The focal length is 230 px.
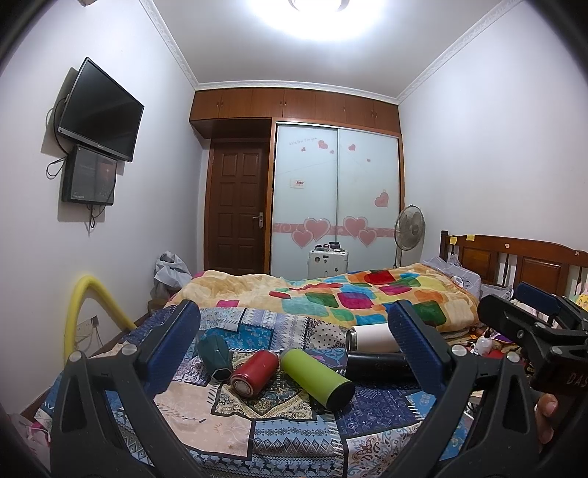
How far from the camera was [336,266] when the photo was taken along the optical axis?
6.597ft

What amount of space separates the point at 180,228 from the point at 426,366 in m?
2.60

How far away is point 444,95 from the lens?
1.39 m

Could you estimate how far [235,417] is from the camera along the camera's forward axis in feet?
0.87

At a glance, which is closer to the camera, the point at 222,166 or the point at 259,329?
the point at 259,329

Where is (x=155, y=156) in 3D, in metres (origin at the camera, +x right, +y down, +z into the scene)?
(-1.206, -0.698, 1.606)

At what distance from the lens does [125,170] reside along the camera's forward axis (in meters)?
1.20

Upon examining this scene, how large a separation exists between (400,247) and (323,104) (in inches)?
69.32

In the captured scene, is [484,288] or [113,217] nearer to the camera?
[484,288]

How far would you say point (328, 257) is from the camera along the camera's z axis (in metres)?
2.02

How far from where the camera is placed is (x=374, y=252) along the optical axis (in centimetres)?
239.9

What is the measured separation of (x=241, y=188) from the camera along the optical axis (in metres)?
2.89

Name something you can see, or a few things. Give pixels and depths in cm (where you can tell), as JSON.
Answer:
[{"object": "lime green cup", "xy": [316, 378], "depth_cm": 33.6}, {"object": "patchwork quilt", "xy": [287, 433]}, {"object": "dark green cup", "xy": [215, 355], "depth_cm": 39.4}, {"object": "black cup", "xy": [378, 364], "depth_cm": 37.2}, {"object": "red cup", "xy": [254, 371], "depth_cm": 35.3}, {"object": "white cup", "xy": [373, 338], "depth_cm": 46.6}]

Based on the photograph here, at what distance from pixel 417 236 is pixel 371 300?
1243mm

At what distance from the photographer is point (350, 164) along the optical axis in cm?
234.7

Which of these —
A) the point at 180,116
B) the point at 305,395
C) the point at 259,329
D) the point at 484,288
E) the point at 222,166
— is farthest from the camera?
the point at 222,166

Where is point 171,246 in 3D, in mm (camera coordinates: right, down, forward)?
(-1265, 95, 2082)

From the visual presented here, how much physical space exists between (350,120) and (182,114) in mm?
1876
